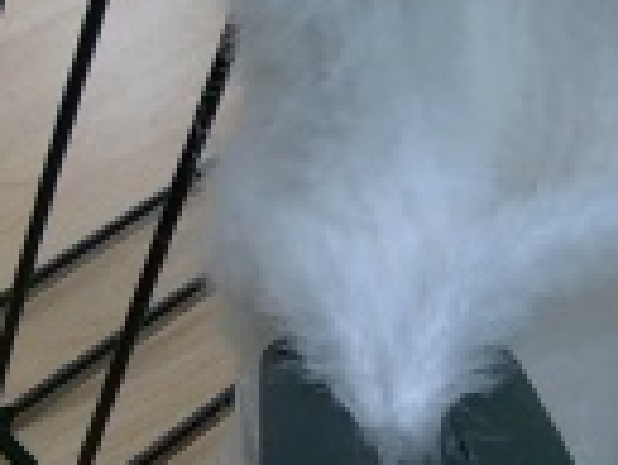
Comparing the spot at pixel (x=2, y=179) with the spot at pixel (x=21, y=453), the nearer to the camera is the spot at pixel (x=21, y=453).
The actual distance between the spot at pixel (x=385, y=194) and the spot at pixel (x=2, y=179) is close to 221 mm.
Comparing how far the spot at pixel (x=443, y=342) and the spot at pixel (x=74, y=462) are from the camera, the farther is the spot at pixel (x=74, y=462).
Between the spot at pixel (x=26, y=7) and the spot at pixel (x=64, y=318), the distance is 139 mm.
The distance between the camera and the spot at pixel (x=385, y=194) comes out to 100 mm.
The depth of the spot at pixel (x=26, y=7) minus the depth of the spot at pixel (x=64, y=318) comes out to 94 mm.
